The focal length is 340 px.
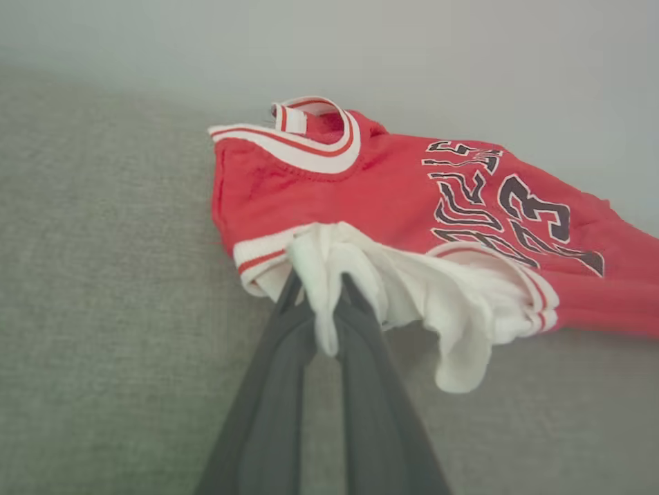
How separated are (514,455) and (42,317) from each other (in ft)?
0.686

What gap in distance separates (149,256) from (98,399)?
0.210 feet

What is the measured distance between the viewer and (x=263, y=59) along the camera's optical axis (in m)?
0.359

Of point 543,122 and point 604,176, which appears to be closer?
point 543,122

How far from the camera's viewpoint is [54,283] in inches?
5.45

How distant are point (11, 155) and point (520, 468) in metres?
0.294

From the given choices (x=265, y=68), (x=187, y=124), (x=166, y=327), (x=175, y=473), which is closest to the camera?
(x=175, y=473)

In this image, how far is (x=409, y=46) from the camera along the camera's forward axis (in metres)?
0.346

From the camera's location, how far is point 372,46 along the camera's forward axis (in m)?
0.347

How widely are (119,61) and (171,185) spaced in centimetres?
28.0

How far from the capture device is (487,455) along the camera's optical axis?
0.497 ft

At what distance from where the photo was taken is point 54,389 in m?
0.117

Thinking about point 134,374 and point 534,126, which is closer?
point 134,374

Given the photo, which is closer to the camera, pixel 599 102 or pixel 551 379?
pixel 551 379

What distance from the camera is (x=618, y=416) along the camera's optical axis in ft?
0.642

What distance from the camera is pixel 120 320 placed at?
13.8 centimetres

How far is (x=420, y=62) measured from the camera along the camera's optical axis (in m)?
0.359

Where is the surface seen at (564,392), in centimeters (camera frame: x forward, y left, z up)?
(19.0, -13.4, -8.3)

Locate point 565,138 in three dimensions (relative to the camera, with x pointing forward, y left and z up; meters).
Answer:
(0.426, -0.307, 0.142)

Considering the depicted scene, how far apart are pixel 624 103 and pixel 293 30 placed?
0.400 meters

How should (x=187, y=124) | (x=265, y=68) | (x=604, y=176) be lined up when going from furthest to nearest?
(x=604, y=176) > (x=265, y=68) > (x=187, y=124)

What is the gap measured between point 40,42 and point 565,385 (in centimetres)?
56.5

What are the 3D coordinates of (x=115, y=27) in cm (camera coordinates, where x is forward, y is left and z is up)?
(33.8, 22.2, 22.8)
